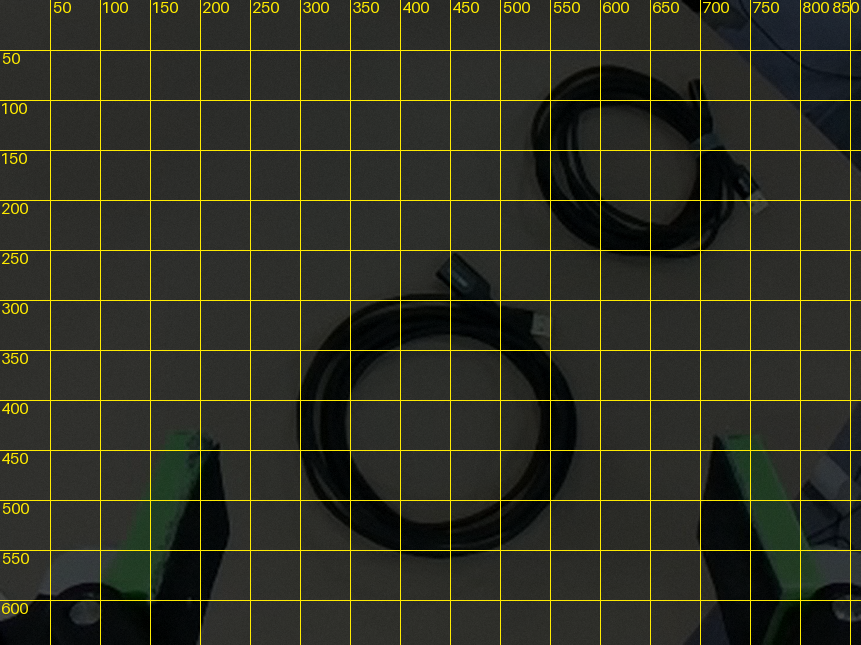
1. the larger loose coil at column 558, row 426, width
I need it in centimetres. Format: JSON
{"answer_cm": 15.3}
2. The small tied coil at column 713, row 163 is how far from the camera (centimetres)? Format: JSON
{"answer_cm": 54.9}
